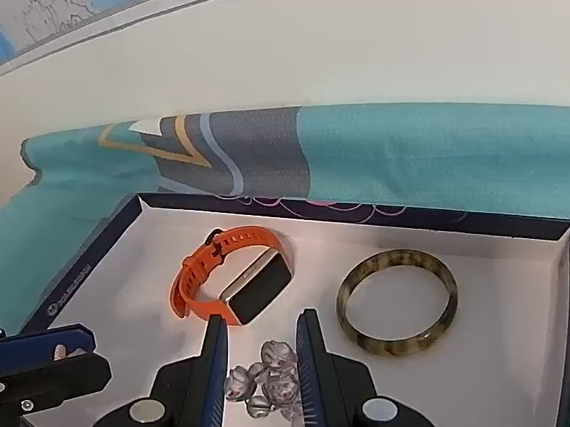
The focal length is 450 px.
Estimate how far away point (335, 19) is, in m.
0.26
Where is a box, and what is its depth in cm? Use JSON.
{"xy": [503, 363], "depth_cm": 16.9}
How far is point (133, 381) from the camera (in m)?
0.24
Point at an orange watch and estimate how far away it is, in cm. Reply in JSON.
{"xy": [245, 298], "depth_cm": 23.4}
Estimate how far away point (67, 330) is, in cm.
19.2
